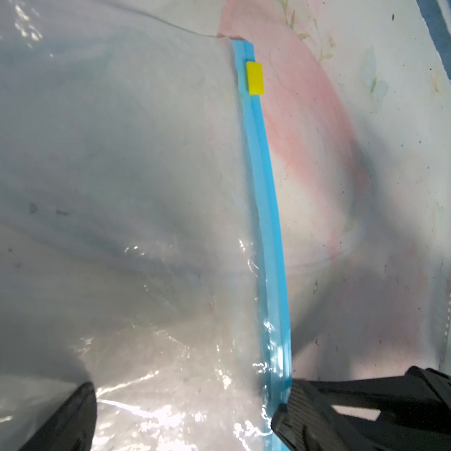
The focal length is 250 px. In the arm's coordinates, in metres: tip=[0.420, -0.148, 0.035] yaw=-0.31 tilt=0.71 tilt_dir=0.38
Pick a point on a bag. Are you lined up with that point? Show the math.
Bag: pixel (75, 194)
Spot straight below the gripper: (162, 366)
Gap right in the picture: about -0.034 m
Gap up in the picture: about 0.069 m
Picture right, in the arm's axes = (cos(yaw), sin(yaw)) = (cos(-0.31), sin(-0.31)) = (0.952, -0.305)
Picture up, in the arm's axes = (-sin(yaw), cos(yaw)) = (0.305, 0.952)
Move = gap right * picture right + gap up * picture up = -0.034 * (0.952, -0.305) + 0.069 * (0.305, 0.952) = (-0.011, 0.076) m
Goal = tip + move = (0.420, -0.148) + (-0.011, 0.076) = (0.409, -0.072) m
Distance to move = sqrt((-0.011)^2 + 0.076^2) = 0.077 m
Lined up (within 0.02 m)? 0.077 >= 0.02, so no
